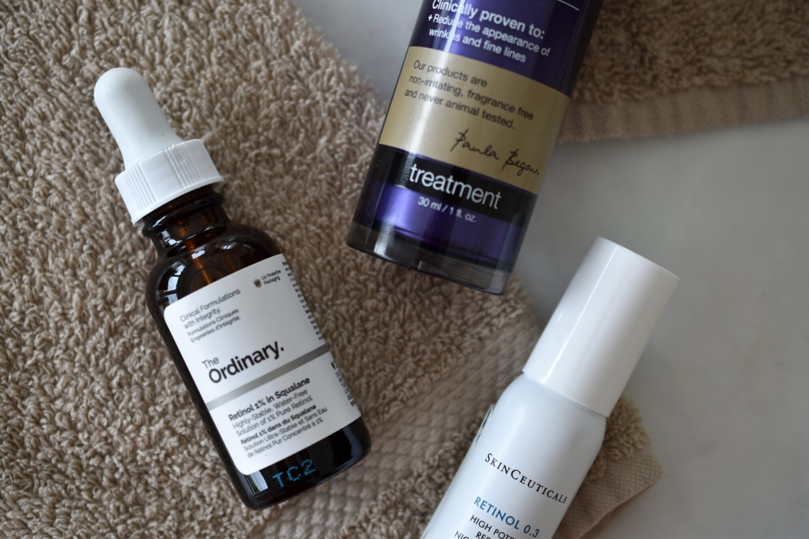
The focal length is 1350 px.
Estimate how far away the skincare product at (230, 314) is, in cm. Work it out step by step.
Opposite edges: (114, 67), (313, 486)
Physical span ≈ 10.5 cm
Span in the image = √((313 − 114)² + (486 − 67)²) = 464 px
Depth = focal length × physical span ÷ span in the image = 1350 × 10.5 ÷ 464 = 30.5 cm
